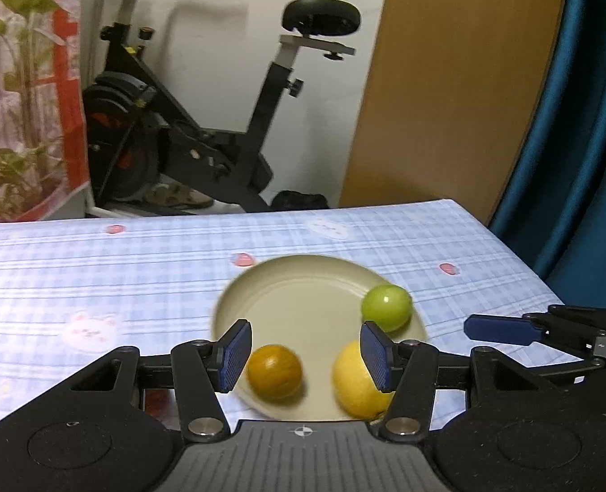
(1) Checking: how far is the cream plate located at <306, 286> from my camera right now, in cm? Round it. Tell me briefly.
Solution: From the viewpoint of this photo, the cream plate located at <306, 286> is 35 cm away.
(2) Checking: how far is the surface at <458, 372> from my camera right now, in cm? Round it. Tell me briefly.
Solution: From the viewpoint of this photo, the surface at <458, 372> is 9 cm away.
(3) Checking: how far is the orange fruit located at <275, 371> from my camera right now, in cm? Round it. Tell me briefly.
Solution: From the viewpoint of this photo, the orange fruit located at <275, 371> is 23 cm away.
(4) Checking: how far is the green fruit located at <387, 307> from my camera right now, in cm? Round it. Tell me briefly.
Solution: From the viewpoint of this photo, the green fruit located at <387, 307> is 29 cm away.
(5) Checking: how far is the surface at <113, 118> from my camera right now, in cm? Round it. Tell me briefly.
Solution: From the viewpoint of this photo, the surface at <113, 118> is 95 cm away.
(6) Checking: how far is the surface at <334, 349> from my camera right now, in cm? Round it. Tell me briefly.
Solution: From the viewpoint of this photo, the surface at <334, 349> is 29 cm away.
